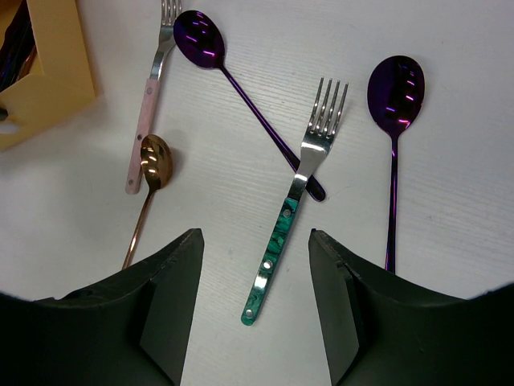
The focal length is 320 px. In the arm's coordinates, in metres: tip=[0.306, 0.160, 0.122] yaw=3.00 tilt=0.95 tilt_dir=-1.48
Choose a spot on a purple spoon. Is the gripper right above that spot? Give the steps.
Purple spoon: at (198, 39)
Going straight down, the gripper lands at: (302, 224)
Error right in the picture ~ -0.084 m
Error up in the picture ~ 0.162 m
Picture right, in the arm's axes = (cos(yaw), sin(yaw)) = (cos(3.00), sin(3.00)) = (-0.990, 0.141)
Picture up, in the arm's axes = (-sin(yaw), cos(yaw)) = (-0.141, -0.990)
Move = error right * picture right + error up * picture up = -0.084 * (-0.990, 0.141) + 0.162 * (-0.141, -0.990) = (0.060, -0.172) m
Target = tip + move = (0.306, 0.160) + (0.060, -0.172) = (0.366, -0.012) m
Length of the move = sqrt(0.060**2 + (-0.172)**2) = 0.182 m
Lined up (within 0.02 m)? 0.182 >= 0.02, so no
